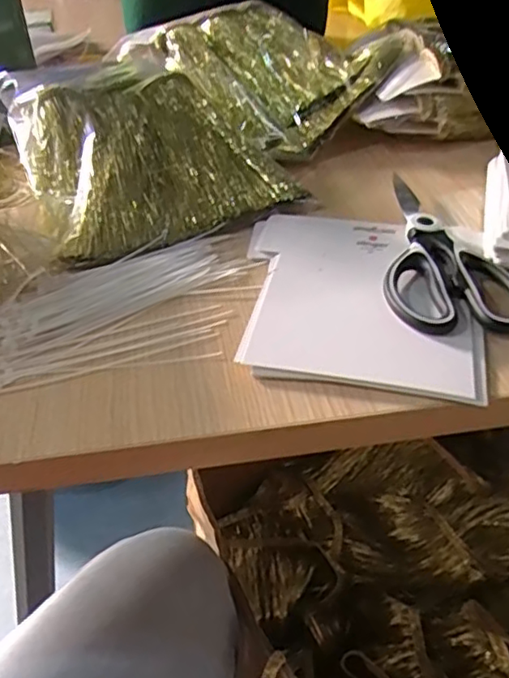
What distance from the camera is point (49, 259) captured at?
17.08 inches

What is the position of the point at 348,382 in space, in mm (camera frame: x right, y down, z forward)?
(53, 25, 349)

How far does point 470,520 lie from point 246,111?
20.12 inches

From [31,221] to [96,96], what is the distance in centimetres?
13.5

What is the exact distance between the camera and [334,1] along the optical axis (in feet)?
3.118

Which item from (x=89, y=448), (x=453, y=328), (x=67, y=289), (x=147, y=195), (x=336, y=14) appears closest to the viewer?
(x=89, y=448)

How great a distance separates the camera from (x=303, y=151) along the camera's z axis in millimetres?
568

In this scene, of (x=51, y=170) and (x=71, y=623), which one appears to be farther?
(x=51, y=170)

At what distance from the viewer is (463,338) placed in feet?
1.218

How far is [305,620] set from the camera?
689 mm

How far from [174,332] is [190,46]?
1.155 ft

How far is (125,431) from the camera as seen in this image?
0.327 m

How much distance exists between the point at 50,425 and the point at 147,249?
6.59 inches

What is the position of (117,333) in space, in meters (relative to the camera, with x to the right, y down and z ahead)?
(-0.087, -0.003, 0.390)

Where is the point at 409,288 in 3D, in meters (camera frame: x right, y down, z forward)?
(0.103, -0.034, 0.413)

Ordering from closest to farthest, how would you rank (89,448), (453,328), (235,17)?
(89,448), (453,328), (235,17)

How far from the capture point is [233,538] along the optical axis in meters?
0.733

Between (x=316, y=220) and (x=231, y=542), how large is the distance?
424mm

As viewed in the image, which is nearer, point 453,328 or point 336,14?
point 453,328

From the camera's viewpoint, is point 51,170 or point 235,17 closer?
point 51,170

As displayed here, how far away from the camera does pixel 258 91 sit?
0.590 metres

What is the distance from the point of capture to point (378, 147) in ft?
1.945

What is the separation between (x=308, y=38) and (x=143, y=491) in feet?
2.459
